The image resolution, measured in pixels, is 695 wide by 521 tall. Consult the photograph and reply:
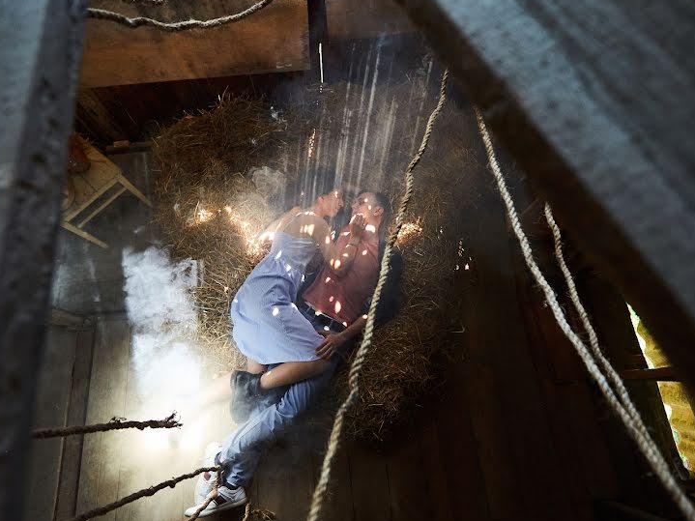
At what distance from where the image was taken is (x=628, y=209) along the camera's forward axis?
60cm

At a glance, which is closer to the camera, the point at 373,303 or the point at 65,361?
the point at 373,303

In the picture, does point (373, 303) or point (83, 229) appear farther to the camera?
point (83, 229)

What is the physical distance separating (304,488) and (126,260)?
2436 millimetres

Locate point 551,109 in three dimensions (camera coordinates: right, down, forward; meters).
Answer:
(0.34, -0.25, 0.68)

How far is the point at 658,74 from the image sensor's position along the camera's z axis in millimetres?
641

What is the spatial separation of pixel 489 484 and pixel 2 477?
3082 millimetres

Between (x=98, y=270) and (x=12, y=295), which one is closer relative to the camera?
(x=12, y=295)

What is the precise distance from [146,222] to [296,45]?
7.18 feet

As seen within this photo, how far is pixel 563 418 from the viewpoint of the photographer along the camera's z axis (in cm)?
308

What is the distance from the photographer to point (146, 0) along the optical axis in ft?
5.77

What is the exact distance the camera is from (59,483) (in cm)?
283

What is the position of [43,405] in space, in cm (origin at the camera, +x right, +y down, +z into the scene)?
(-235, 112, 304)

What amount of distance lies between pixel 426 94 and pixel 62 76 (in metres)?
3.43

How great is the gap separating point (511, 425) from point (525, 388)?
31 cm

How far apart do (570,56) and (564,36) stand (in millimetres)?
41

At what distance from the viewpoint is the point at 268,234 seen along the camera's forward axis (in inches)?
132

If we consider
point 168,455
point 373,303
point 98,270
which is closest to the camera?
point 373,303

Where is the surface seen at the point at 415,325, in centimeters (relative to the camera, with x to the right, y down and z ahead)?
(50, 48, 301)

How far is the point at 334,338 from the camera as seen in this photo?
296 cm

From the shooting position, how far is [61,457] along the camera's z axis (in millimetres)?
2881

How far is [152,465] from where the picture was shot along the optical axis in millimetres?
2904

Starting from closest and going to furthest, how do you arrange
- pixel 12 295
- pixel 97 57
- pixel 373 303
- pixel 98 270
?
1. pixel 12 295
2. pixel 373 303
3. pixel 97 57
4. pixel 98 270
